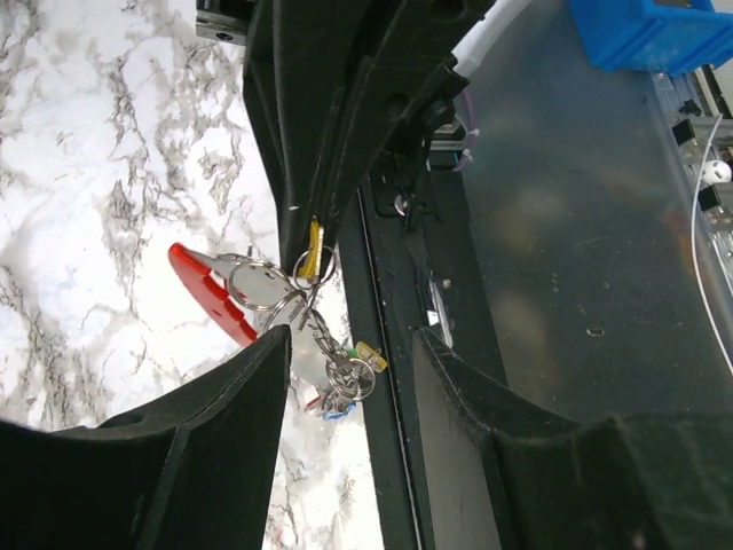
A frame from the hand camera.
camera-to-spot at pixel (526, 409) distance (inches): 3.2
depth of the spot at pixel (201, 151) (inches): 18.1
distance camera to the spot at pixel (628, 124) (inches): 25.7
